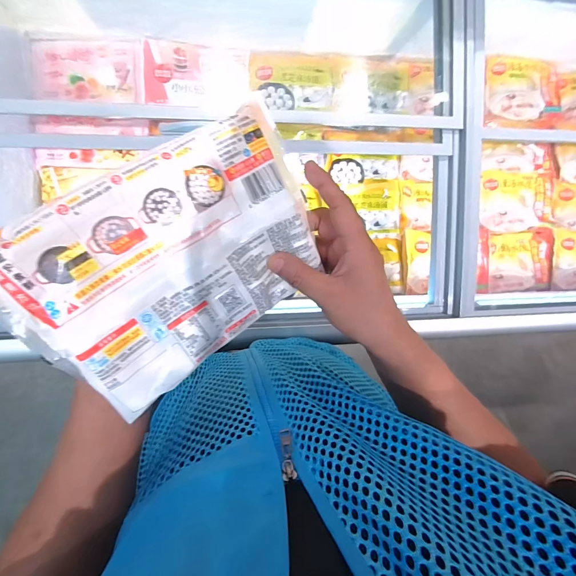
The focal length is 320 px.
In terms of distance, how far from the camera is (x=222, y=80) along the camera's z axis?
2.744ft

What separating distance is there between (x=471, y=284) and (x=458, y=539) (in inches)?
21.41

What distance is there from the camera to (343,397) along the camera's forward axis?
0.288m

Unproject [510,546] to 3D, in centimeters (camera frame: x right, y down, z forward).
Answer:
(12.7, 14.7, 18.5)

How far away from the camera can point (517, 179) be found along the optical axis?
0.903m

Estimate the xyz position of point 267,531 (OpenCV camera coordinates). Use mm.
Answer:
(-12, 148, 197)

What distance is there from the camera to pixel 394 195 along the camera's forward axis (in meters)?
0.896

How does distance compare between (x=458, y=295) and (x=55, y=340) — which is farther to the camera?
(x=458, y=295)

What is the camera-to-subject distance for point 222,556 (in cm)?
18.7

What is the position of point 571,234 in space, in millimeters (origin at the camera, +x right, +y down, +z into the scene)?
(804, -152, 918)

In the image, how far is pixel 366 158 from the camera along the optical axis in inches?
35.41

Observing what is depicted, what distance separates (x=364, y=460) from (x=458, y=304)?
51.6 centimetres

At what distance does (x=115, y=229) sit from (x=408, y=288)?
0.803 m

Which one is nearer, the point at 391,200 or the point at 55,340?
the point at 55,340

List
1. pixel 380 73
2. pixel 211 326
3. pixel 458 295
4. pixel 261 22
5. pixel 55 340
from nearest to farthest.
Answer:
pixel 55 340 → pixel 211 326 → pixel 458 295 → pixel 261 22 → pixel 380 73

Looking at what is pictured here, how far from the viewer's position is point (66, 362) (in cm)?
23.3

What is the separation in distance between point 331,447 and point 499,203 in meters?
0.934

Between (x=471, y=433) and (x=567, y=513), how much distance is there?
11.6 cm

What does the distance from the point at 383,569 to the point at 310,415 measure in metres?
0.108

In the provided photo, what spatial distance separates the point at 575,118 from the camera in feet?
3.074

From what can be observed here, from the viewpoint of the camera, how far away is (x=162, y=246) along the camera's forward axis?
0.236 m

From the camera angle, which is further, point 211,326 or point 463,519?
point 211,326

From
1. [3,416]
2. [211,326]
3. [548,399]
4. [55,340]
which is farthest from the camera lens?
[548,399]
